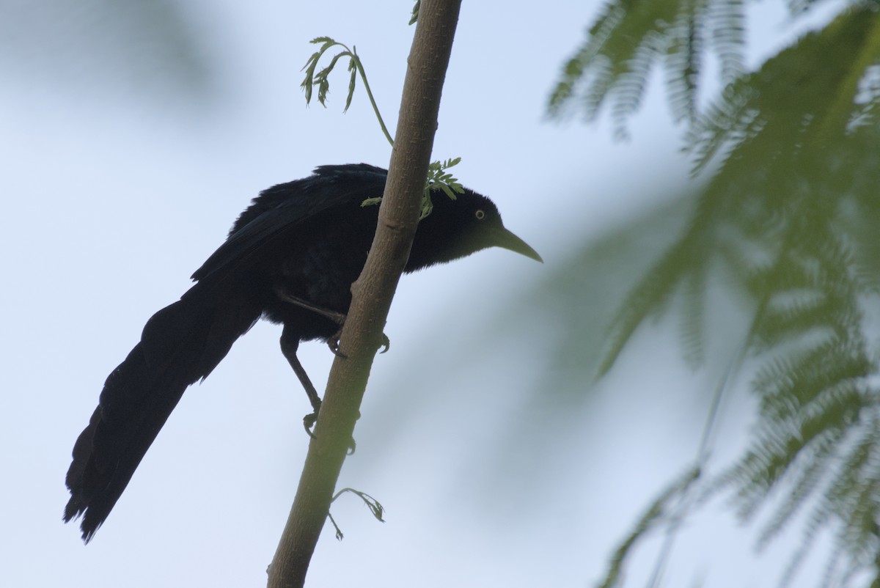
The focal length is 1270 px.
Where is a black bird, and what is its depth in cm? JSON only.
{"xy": [247, 287], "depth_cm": 97.1}
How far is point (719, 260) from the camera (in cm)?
43.4
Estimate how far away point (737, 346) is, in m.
0.431
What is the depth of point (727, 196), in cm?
43.7
